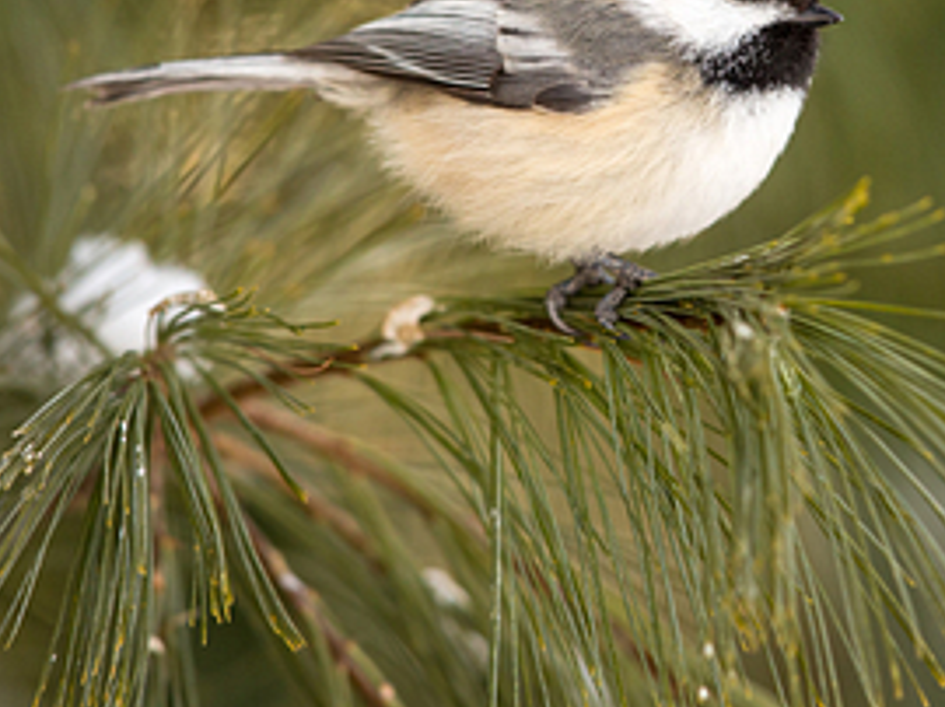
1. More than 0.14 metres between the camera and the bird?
Yes
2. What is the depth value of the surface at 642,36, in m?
It's about 0.324 metres away.
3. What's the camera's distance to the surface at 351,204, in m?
Roughly 0.343 metres from the viewpoint.
